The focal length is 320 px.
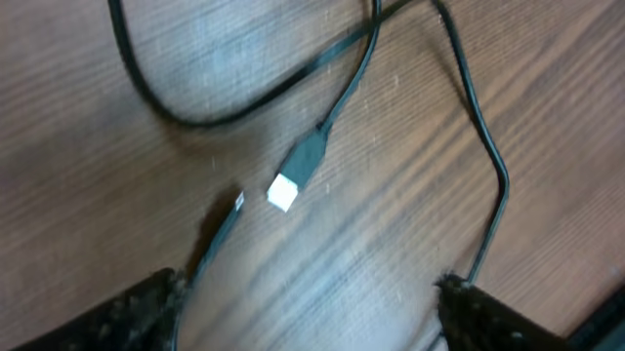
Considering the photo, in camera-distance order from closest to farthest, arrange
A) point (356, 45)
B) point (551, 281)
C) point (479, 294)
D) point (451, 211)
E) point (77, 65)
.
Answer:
1. point (479, 294)
2. point (77, 65)
3. point (356, 45)
4. point (451, 211)
5. point (551, 281)

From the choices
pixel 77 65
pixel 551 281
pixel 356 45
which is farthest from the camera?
pixel 551 281

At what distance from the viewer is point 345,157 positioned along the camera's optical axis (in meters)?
0.17

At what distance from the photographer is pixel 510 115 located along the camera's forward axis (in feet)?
0.64

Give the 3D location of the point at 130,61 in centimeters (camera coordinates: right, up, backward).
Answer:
(-7.9, 4.9, -13.5)

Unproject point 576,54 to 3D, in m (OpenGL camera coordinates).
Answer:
(0.171, 0.080, -0.204)

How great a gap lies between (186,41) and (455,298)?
14.4 centimetres

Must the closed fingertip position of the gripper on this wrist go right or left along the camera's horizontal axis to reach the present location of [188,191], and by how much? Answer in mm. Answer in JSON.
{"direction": "left", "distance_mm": 58}

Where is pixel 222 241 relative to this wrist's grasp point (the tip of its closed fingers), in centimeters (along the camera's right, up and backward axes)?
(-4.4, 0.2, -6.0)

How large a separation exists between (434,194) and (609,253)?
0.17 meters

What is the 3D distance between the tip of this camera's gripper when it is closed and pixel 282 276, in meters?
0.08

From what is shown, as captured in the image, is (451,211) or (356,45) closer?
(356,45)

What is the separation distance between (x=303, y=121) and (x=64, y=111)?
0.10 m

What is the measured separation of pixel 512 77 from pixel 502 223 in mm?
93

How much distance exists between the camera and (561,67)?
20.2 centimetres

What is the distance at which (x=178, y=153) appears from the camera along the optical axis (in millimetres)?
146

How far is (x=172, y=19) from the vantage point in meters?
0.14

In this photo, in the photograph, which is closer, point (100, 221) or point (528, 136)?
point (100, 221)

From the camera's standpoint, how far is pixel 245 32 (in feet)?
0.48

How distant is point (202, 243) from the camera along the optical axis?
155mm

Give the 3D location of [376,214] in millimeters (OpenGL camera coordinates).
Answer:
(36, -21, -180)

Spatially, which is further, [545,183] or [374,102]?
[545,183]

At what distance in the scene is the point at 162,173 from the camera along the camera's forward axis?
145 mm

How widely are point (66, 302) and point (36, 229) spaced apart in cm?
3.6

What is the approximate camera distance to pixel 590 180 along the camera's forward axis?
0.23 metres

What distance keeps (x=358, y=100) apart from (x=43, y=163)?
0.15m

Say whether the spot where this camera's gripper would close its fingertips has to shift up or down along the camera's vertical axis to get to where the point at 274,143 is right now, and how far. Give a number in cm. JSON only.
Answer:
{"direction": "up", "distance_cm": 5.0}
